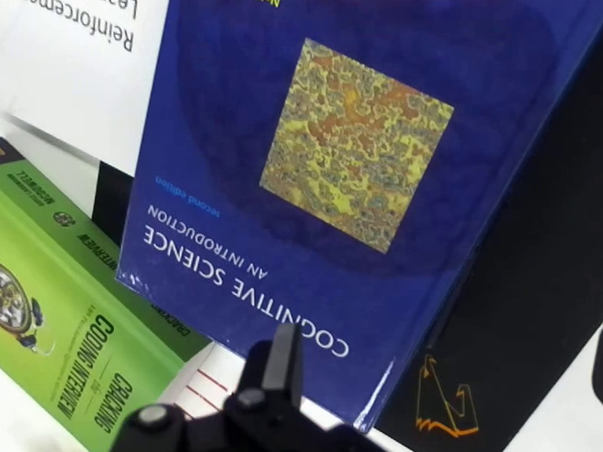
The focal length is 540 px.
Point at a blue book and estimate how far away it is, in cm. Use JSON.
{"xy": [341, 174], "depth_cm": 25.6}
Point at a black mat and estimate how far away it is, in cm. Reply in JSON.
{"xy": [554, 253], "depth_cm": 31.7}
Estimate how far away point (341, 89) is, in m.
0.242
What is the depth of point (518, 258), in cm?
32.5
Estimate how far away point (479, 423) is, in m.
0.378
